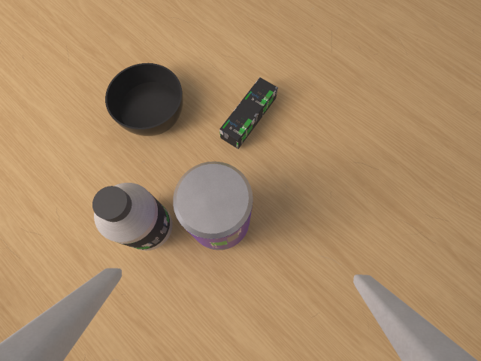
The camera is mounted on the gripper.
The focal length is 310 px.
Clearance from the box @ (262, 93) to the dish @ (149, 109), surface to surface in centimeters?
roughly 6 centimetres
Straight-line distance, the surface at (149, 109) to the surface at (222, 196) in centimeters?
roughly 22 centimetres
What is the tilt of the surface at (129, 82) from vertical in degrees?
roughly 15°
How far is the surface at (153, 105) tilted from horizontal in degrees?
roughly 0°
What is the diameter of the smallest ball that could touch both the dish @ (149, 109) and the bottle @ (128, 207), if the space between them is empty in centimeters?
roughly 9 centimetres
